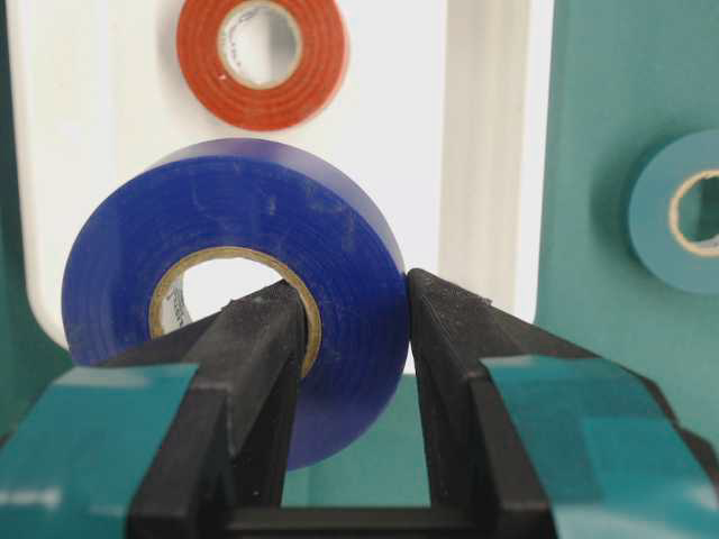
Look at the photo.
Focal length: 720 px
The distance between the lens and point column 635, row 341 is 33.7 cm.
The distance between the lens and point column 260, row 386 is 10.5 cm.
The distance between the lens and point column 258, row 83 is 31.1 cm.
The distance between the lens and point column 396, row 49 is 32.1 cm.
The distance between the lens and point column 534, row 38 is 27.9 cm.
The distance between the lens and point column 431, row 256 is 33.8 cm.
